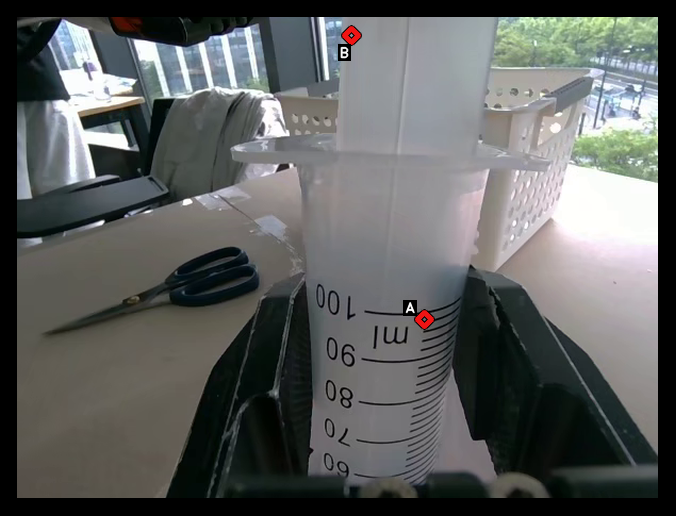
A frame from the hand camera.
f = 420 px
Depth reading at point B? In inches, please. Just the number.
2.6
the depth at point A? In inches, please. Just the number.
3.1
